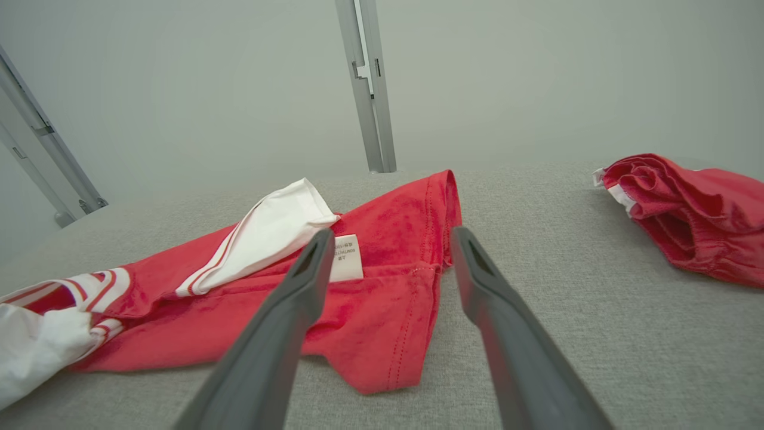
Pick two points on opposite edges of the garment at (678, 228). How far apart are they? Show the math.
True size ≈ 7.1 cm
Opposite edges: (671, 262), (692, 170)
Size in the image = sqrt((692 - 671)^2 + (262 - 170)^2) = 94 px
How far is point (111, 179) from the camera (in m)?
0.95
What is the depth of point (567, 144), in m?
0.67
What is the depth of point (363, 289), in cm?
20.4
